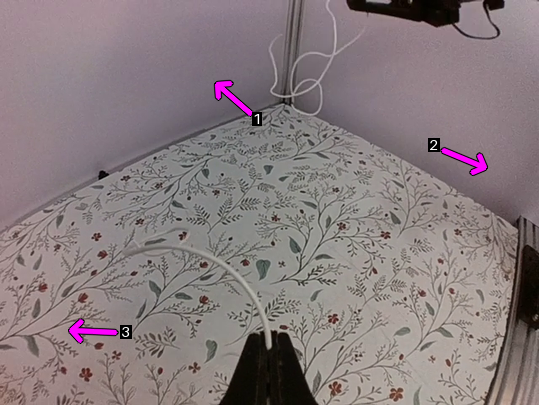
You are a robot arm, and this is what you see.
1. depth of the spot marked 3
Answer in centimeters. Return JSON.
{"result_cm": 27.1}
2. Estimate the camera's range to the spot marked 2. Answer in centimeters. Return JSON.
{"result_cm": 52.9}
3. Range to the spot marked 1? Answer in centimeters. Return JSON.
{"result_cm": 63.8}
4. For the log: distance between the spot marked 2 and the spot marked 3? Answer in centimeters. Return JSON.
{"result_cm": 82.0}
